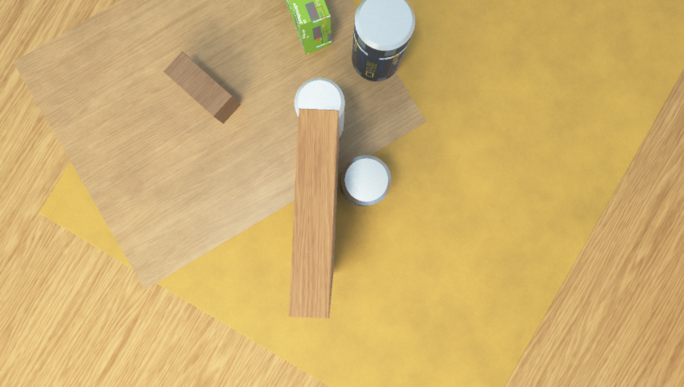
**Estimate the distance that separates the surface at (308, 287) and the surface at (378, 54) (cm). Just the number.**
28.0

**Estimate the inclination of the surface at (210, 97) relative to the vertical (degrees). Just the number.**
90

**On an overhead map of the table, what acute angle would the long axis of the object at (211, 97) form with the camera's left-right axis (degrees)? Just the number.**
42

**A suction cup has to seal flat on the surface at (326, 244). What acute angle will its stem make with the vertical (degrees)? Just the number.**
0

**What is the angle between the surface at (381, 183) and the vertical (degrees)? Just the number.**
90

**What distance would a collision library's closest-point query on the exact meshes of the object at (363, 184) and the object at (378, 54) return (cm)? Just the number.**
11.7

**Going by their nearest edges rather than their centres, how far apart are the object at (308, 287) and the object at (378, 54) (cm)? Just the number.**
10.4

